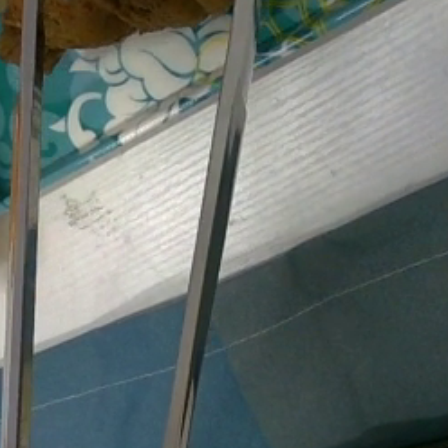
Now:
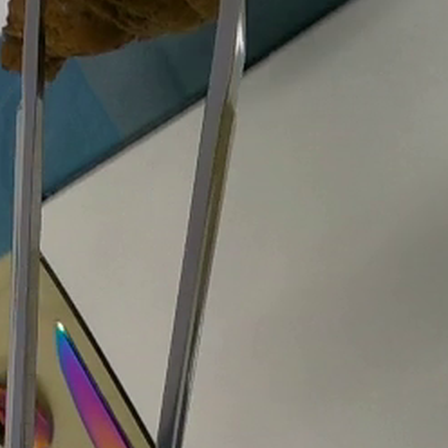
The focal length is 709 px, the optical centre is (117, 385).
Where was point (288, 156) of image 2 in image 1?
out of view
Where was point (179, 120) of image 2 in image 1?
out of view
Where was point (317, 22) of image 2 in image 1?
out of view
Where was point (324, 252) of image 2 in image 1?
out of view
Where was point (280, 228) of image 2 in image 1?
out of view
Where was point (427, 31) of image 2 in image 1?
out of view
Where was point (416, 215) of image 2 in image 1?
out of view
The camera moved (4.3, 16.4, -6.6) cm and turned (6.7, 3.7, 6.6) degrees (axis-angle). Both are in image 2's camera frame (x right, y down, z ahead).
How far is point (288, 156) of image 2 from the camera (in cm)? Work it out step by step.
Same point in image 1: out of view, so can't triangulate
Depth ≈ 29.5 cm
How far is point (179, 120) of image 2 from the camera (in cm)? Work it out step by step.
Same point in image 1: out of view, so can't triangulate
Depth ≈ 30.3 cm
